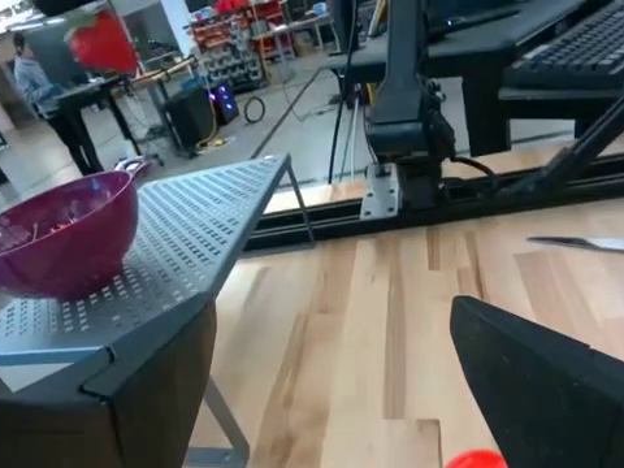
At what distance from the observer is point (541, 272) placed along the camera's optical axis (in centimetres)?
42.0

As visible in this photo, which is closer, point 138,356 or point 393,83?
point 138,356

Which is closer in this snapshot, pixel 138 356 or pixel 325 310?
pixel 138 356

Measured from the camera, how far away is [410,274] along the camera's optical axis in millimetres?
470

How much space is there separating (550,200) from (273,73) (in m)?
5.241

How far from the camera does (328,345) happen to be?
0.413 meters

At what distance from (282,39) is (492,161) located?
4.951 metres

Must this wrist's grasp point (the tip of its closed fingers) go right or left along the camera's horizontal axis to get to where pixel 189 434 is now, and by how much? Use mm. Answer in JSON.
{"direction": "left", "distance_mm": 32}

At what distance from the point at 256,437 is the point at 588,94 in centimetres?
62.8

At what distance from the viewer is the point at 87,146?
3.901 meters

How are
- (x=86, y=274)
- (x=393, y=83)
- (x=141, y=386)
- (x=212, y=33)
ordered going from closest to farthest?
1. (x=141, y=386)
2. (x=86, y=274)
3. (x=393, y=83)
4. (x=212, y=33)

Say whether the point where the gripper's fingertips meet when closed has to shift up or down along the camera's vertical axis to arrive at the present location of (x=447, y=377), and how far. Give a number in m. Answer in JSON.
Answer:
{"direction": "down", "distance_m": 0.097}

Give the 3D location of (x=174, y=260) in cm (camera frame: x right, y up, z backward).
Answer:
(-11.8, -2.3, -35.6)

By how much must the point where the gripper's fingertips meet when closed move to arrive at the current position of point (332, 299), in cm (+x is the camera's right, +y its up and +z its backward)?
(1.6, -5.3, -36.2)

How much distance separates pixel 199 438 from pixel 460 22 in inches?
33.89

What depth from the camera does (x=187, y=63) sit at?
4.747 m

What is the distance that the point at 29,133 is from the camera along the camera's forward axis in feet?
17.123

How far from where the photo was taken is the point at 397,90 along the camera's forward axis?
19.24 inches

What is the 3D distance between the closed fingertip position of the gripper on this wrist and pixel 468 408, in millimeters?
261

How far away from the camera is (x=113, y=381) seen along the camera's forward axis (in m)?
0.061

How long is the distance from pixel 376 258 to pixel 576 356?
17.45 inches

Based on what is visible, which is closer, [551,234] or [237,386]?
[237,386]

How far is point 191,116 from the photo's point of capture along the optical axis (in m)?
4.189

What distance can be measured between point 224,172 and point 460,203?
29.7 centimetres

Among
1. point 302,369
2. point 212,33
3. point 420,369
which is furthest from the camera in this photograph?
point 212,33

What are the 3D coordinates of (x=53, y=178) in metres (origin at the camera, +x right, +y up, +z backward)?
(-2.863, 0.612, -4.536)

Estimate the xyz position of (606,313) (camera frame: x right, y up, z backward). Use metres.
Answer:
(0.246, -0.067, -0.357)
